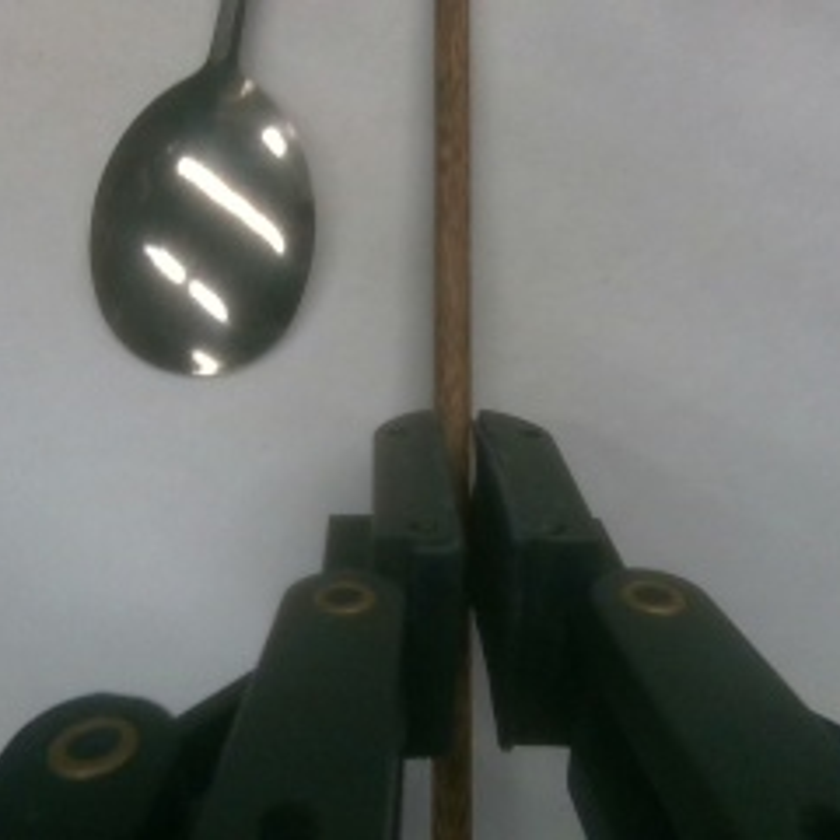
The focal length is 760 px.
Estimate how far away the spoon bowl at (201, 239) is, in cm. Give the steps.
Physical size ≈ 3.5 cm
Edge pixels: (99, 189), (309, 189)
Size in the image = 309 - 99 = 210 px
Depth = focal length · physical size / size in the image = 760 · 3.5 / 210 = 12.7 cm
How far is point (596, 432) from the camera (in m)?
0.122
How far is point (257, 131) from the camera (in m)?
0.130
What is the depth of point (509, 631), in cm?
7.3
